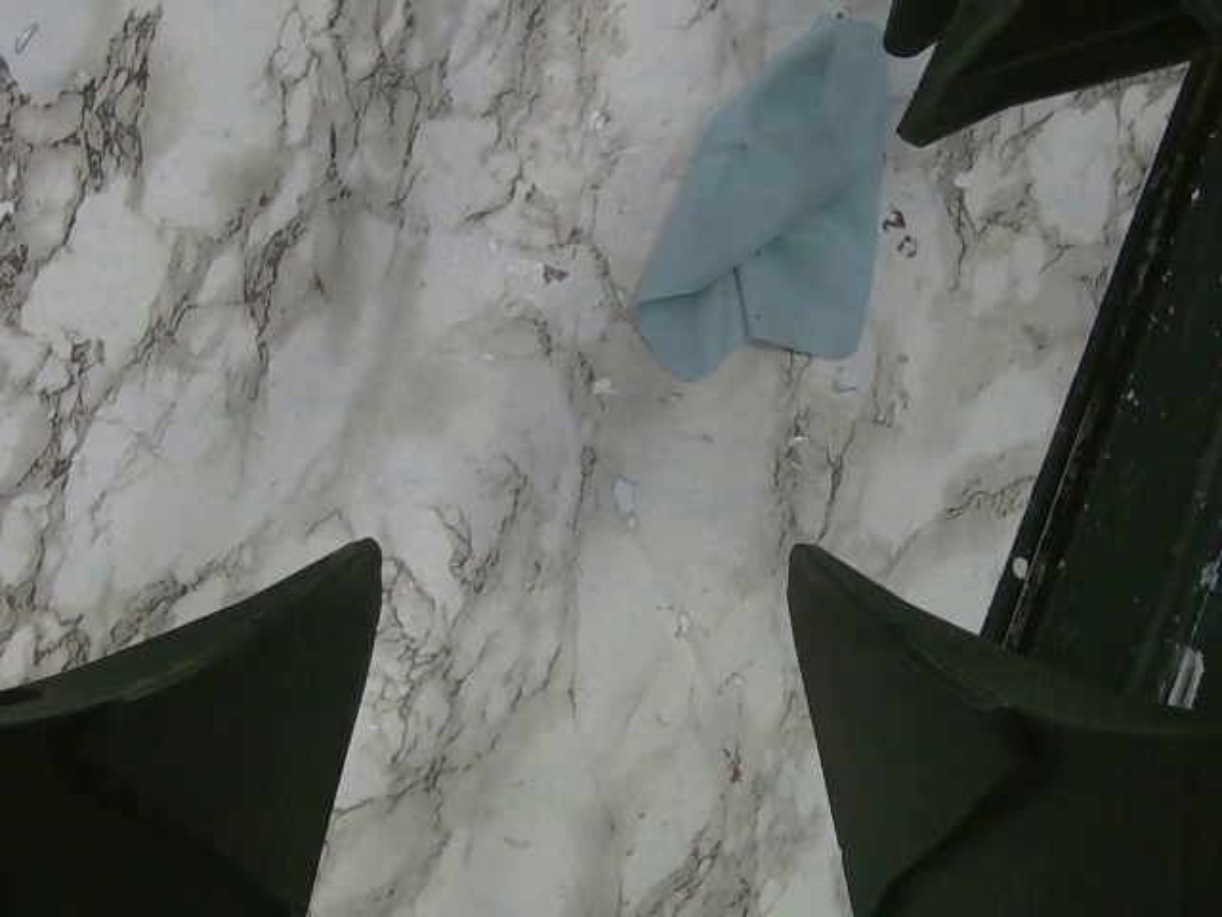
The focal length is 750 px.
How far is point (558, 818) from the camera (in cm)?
28.2
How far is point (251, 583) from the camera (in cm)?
27.1
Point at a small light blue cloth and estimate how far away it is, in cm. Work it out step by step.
Pixel: (766, 247)
Endpoints: (681, 187), (880, 215)
Span in the image = √((880 - 681)² + (215 - 187)²) = 201 px
Physical span ≈ 7.9 cm
Distance = focal length × physical span / span in the image = 750 × 7.9 / 201 = 29.5 cm
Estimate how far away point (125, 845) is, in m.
0.072
